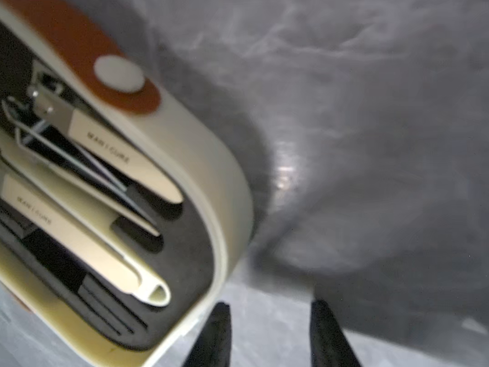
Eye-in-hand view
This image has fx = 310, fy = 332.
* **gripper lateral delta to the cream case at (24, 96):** Left by 6.7 cm.
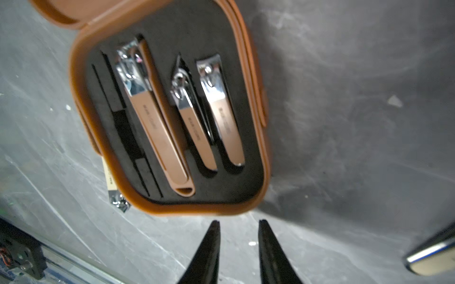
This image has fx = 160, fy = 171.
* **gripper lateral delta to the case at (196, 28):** Left by 1.6 cm.
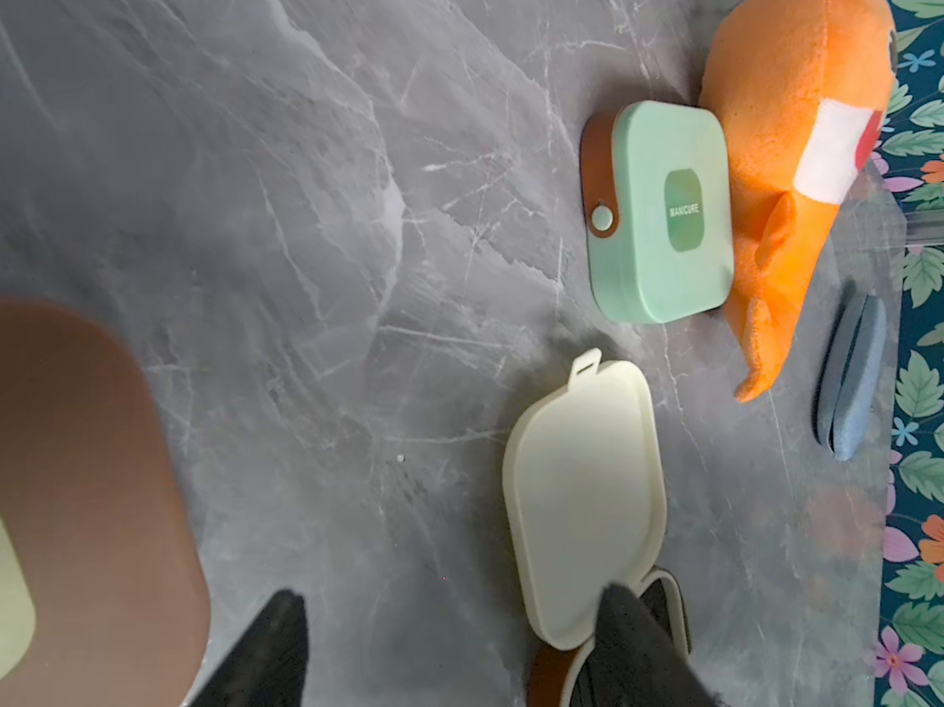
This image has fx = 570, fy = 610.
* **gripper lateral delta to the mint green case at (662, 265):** Right by 10.1 cm.
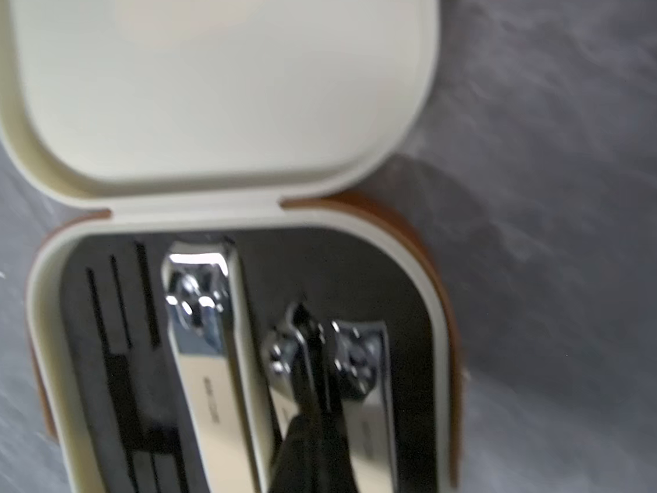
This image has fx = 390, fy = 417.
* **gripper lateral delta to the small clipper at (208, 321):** Left by 2.0 cm.
